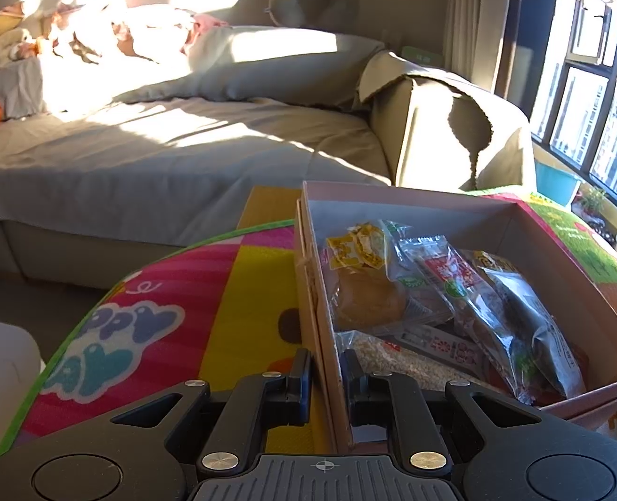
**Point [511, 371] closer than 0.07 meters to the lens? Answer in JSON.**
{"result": false}

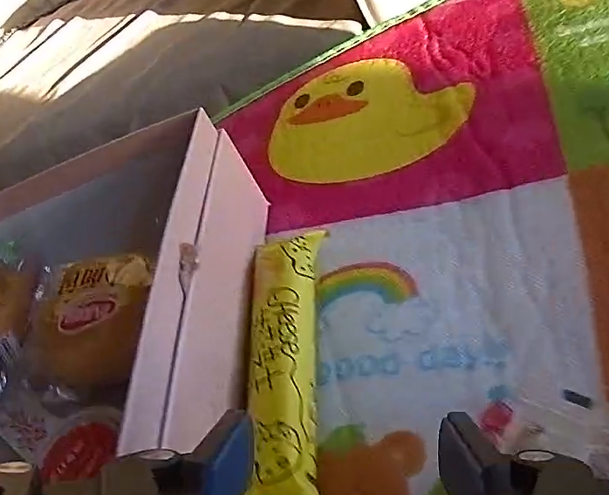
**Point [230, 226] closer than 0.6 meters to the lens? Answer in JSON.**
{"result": true}

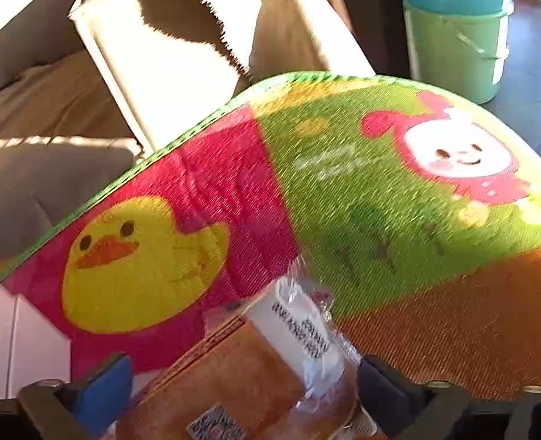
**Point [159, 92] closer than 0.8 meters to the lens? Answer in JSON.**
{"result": true}

